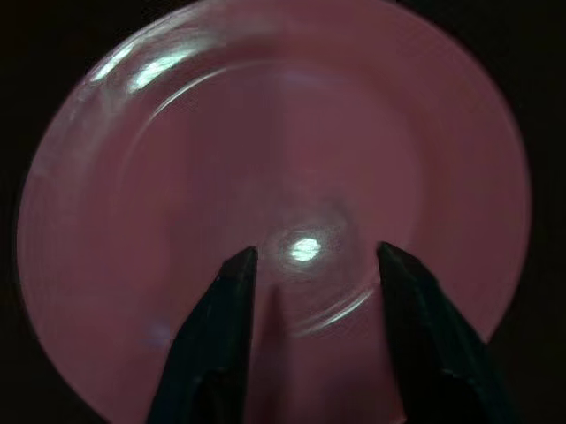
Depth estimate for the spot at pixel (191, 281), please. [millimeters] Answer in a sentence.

The distance between the camera and the spot at pixel (191, 281) comes out to 153 mm.

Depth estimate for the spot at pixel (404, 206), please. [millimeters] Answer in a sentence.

The distance between the camera and the spot at pixel (404, 206) comes out to 148 mm.

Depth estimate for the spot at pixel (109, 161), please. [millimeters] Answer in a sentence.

The distance between the camera and the spot at pixel (109, 161) comes out to 172 mm.

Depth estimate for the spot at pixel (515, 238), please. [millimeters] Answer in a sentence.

The distance between the camera and the spot at pixel (515, 238) comes out to 129 mm.

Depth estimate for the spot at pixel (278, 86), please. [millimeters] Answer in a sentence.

The distance between the camera and the spot at pixel (278, 86) comes out to 172 mm.

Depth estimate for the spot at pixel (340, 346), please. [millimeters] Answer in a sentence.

The distance between the camera and the spot at pixel (340, 346) comes out to 134 mm.

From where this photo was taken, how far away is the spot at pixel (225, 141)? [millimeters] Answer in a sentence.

The scene depth at the spot at pixel (225, 141) is 168 mm.

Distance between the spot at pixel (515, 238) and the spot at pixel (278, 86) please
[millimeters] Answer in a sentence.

Going straight from the spot at pixel (515, 238) to the spot at pixel (278, 86) covers 119 mm.

